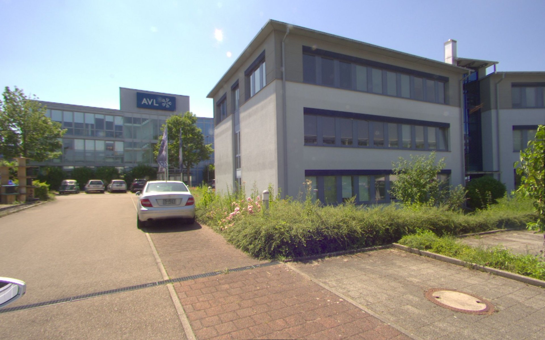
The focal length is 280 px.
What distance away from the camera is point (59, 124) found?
31.1 m

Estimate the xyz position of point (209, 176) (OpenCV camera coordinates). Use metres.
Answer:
(-9.81, 0.17, 43.32)

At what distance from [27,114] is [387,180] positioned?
33277 mm

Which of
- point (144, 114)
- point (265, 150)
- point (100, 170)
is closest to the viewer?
point (265, 150)

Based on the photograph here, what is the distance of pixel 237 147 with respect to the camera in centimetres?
2112

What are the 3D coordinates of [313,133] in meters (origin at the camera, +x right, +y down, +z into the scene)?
(2.24, -2.22, 15.29)

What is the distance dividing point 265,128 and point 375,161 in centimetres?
695

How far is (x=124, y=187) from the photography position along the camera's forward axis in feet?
107

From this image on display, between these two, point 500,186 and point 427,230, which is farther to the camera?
point 500,186

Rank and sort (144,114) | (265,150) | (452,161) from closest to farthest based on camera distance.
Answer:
(265,150) → (452,161) → (144,114)

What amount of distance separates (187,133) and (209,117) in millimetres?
8913

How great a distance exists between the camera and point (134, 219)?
34.5 feet

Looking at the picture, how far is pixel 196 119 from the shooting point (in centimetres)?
3860

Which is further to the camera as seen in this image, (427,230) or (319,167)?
(319,167)

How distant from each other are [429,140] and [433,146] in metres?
0.50

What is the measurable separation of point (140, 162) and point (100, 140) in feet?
22.9

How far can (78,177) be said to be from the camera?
3521cm

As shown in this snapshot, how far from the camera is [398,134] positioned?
58.9ft

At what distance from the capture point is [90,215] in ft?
39.3

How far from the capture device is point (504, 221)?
8.94 meters

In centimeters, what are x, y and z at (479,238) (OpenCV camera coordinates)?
(553, 164, 744)

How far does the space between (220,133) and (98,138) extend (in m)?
25.6

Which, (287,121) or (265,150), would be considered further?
(265,150)
